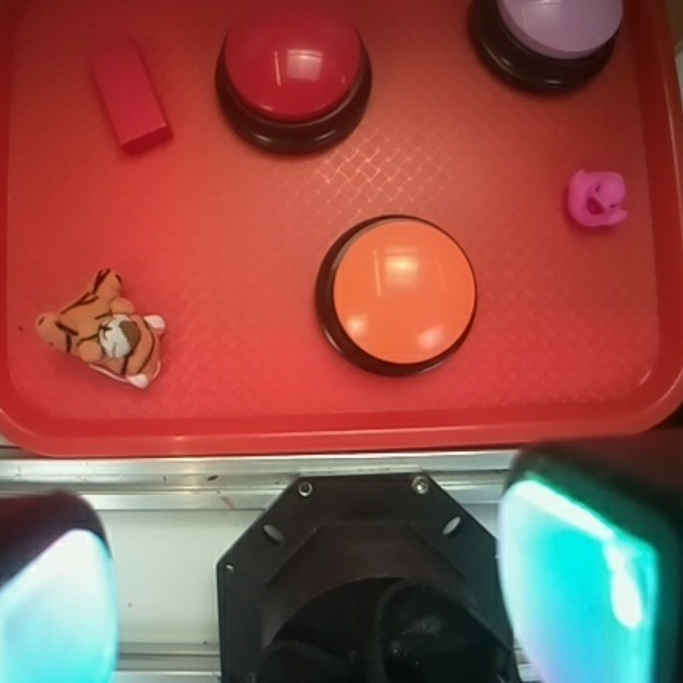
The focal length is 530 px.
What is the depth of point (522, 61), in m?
0.275
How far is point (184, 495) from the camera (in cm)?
27.4
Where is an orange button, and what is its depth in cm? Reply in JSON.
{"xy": [399, 291], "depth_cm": 25.0}
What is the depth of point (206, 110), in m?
0.289
